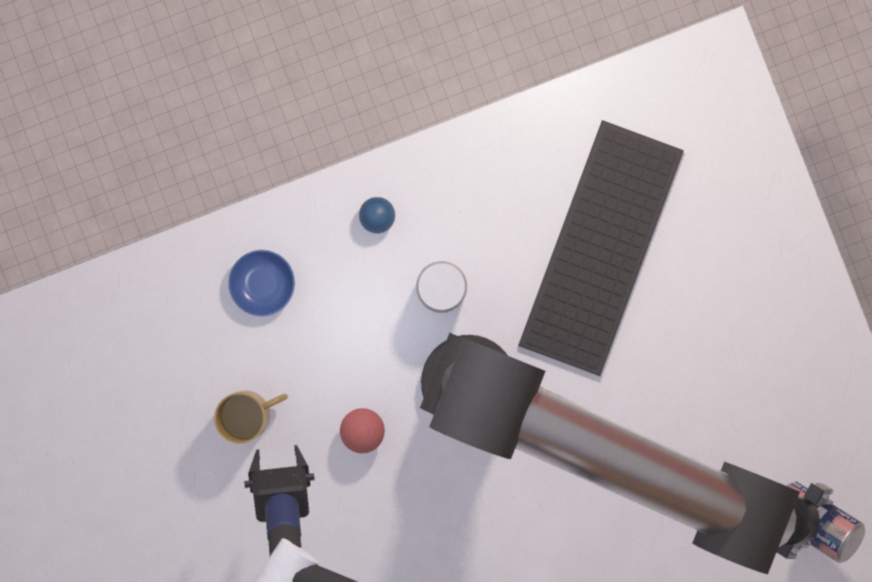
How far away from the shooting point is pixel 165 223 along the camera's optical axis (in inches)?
151.22

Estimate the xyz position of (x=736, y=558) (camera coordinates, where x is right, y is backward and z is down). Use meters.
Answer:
(0.387, -2.513, 0.345)

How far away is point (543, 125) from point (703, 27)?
27.9cm

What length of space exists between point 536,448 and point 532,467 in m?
0.511

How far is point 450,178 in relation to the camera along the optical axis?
9.524ft

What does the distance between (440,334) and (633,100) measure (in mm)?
452

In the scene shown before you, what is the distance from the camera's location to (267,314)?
113.25 inches

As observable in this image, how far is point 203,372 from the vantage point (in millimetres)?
2898

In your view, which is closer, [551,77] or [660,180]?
[660,180]

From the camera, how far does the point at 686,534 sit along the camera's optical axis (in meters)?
2.893

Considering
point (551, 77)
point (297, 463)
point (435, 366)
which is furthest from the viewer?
point (551, 77)

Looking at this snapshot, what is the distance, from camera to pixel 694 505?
8.146ft

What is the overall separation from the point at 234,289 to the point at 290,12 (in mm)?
1108

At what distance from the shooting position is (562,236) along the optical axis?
2887 mm

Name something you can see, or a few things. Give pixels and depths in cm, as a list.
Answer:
- mug (243,416): 289.3 cm
- ball (361,430): 282.9 cm

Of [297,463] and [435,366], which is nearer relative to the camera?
[297,463]

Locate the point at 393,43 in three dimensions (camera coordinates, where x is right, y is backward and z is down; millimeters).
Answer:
(-83, -3847, -489)

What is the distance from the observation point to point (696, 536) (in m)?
2.561
